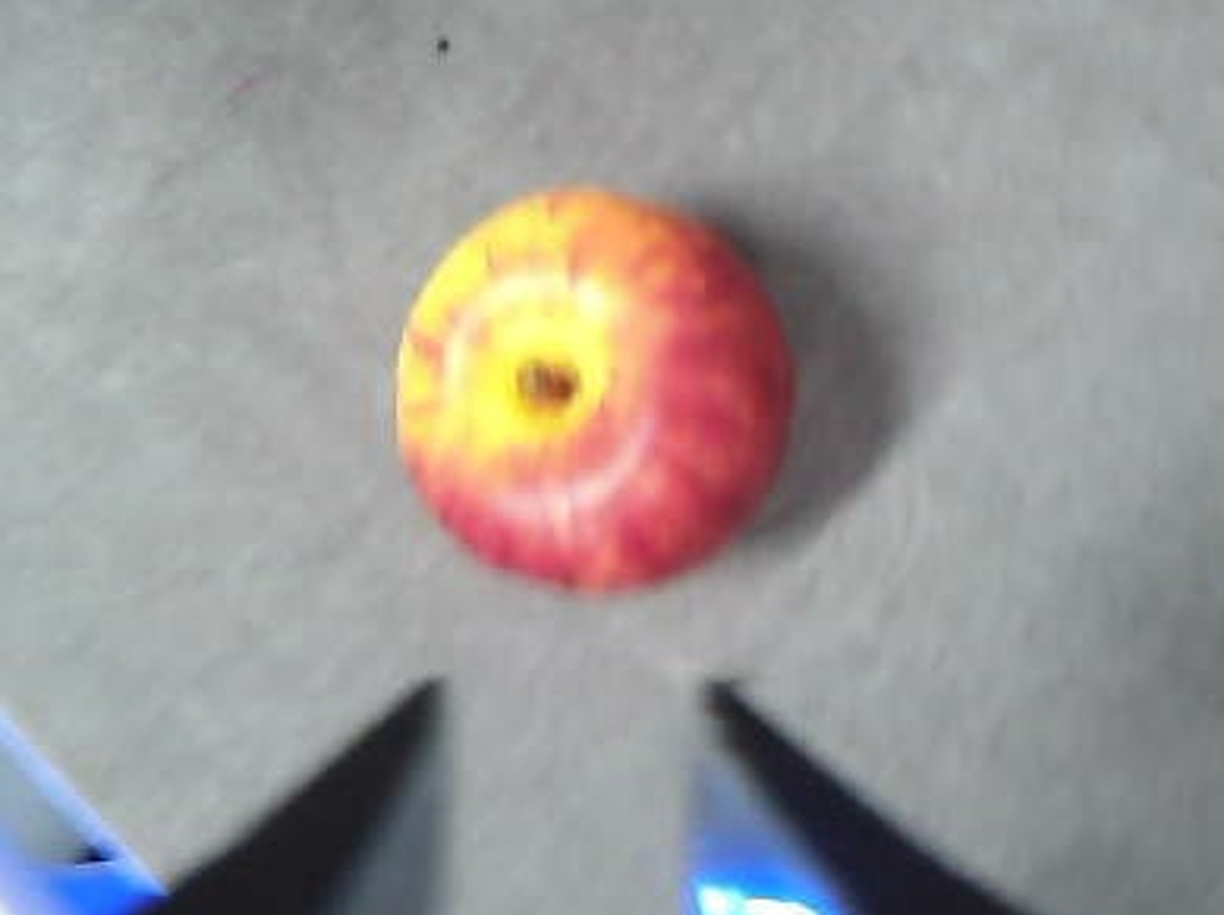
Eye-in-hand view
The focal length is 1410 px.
Question: Is the apple near (593, 391) more than 0.06 metres in width?
Answer: Yep.

Question: At what distance from the camera does the apple near (593, 391) appear, in m? Roughly is fine. Reply in plain English.
Answer: From the viewpoint of this photo, the apple near (593, 391) is 0.25 metres away.

